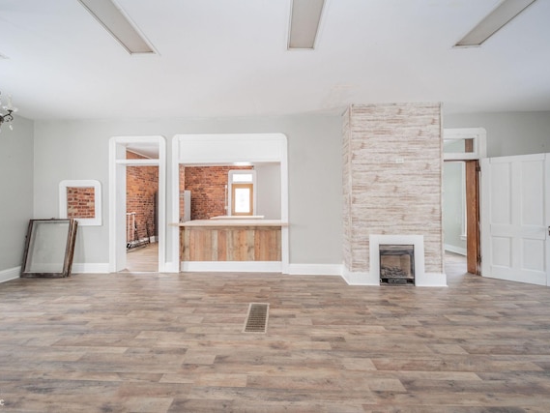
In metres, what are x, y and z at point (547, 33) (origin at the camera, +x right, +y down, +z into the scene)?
(2.59, -1.65, 2.71)

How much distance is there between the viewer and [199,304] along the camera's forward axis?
349 cm

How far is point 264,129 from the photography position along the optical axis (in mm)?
5099

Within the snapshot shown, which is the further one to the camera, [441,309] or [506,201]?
[506,201]

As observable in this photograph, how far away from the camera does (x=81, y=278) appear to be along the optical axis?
474 centimetres

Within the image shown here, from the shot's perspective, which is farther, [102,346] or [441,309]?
[441,309]

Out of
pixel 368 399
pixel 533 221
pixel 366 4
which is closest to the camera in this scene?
pixel 368 399

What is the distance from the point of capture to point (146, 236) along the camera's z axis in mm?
8996

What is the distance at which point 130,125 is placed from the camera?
5168 millimetres

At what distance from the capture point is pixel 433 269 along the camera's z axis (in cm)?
442

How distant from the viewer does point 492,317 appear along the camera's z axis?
3130 millimetres

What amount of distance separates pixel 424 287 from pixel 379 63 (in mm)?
3273

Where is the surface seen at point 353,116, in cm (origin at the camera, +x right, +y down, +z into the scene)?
(125, -144, 449)

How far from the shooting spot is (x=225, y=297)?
3.76 metres

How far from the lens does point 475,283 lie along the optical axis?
447cm

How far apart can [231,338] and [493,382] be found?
2.04 metres

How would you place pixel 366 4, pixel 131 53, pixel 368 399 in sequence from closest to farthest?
pixel 368 399, pixel 366 4, pixel 131 53

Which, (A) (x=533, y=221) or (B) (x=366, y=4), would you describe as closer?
(B) (x=366, y=4)

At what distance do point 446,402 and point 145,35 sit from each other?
148 inches

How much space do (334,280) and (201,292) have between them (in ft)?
7.12

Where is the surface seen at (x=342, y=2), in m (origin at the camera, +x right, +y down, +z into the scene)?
(0.54, -1.62, 2.22)

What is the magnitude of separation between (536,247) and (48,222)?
8277 mm

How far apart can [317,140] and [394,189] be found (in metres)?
1.58
